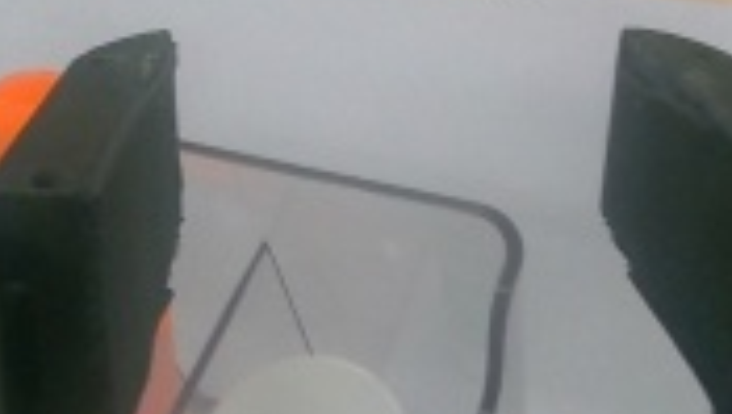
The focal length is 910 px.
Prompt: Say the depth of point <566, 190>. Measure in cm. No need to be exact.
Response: Around 25 cm.

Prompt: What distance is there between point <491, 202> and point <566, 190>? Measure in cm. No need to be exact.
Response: Around 2 cm.

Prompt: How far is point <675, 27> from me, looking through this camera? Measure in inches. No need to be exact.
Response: Around 11 in.

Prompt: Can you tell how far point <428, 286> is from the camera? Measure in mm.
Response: Around 134 mm.

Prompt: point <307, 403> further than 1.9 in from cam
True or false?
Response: True.

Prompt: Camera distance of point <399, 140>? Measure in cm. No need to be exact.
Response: Around 26 cm.

